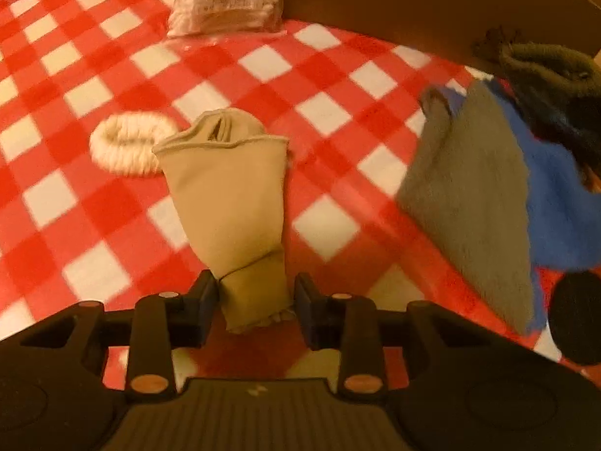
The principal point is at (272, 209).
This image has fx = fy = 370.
(1) Where is the beige sock located with respect to the camera? Answer as x, y, z in cm, with axes x right, y up, z backward.
Solution: (-1.2, -0.1, -15.9)
(2) What is the position of the cream hair scrunchie expressed in the camera frame? Axes: x right, y up, z backward. Answer in cm.
Solution: (-7.0, 2.6, -18.6)
